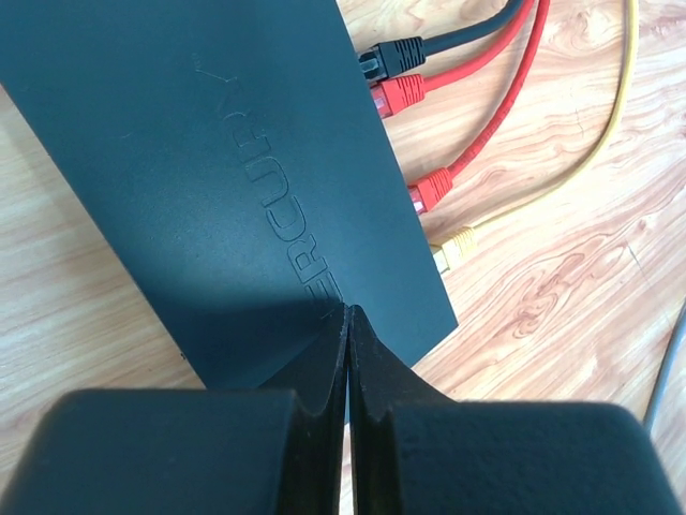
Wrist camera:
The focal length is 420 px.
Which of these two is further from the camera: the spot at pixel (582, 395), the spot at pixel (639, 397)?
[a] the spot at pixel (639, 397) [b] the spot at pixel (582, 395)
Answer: [a]
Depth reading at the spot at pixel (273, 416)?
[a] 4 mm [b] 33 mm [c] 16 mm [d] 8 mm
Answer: [b]
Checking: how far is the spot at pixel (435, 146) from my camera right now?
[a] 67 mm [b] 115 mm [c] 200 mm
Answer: [c]
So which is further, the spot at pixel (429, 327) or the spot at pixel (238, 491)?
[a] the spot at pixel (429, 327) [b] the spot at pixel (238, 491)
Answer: [a]
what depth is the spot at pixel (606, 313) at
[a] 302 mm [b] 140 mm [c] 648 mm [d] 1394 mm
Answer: [a]
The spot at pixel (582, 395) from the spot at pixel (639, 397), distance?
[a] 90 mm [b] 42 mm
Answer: [a]
